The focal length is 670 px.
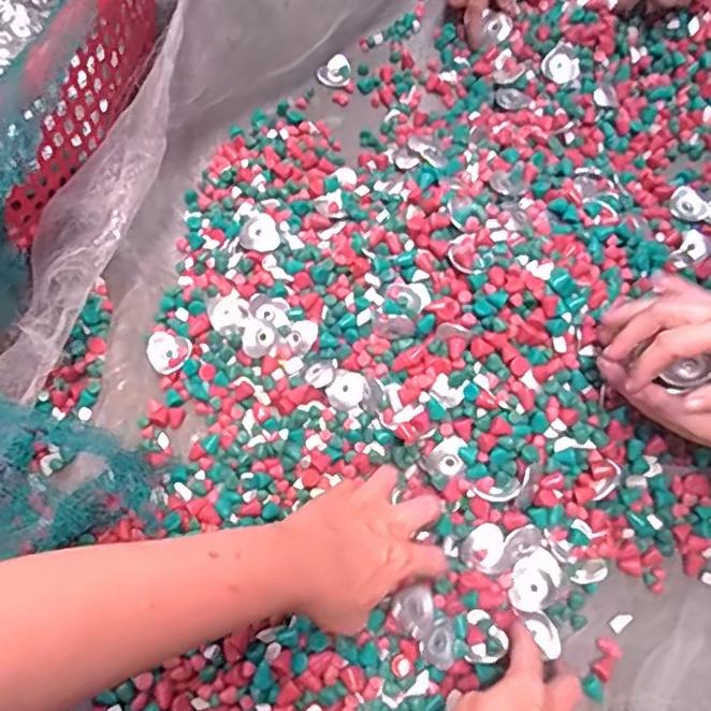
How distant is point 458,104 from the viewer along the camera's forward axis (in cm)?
68.4

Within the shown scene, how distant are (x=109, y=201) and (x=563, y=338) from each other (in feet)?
1.23

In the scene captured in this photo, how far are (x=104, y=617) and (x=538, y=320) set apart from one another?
1.205ft

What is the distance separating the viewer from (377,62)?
70.7 cm

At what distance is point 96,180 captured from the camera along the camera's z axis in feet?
1.77

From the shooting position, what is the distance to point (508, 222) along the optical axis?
0.57 metres

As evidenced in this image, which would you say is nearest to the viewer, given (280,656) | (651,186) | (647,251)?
(280,656)

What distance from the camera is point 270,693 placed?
17.90 inches

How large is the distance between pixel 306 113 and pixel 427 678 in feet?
1.74

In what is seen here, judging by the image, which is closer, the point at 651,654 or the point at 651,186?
the point at 651,654

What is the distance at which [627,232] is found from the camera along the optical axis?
0.59 m

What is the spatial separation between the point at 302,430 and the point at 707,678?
1.148 ft

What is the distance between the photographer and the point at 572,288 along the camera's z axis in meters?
0.53

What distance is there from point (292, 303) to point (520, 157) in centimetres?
25.2

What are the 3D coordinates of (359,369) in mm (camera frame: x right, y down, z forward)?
(3, 12, 562)

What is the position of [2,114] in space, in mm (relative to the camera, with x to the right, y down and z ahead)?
(-235, -161, 447)

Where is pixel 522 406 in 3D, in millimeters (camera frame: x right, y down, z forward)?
(129, 39, 519)

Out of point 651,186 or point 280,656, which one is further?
point 651,186

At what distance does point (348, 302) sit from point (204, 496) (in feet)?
0.65

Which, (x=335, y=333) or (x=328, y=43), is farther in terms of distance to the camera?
(x=328, y=43)

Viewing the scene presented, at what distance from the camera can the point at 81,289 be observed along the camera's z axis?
1.721ft

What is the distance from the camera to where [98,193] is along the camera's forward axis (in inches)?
21.21

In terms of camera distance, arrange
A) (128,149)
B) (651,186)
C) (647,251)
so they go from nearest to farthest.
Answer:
(128,149), (647,251), (651,186)
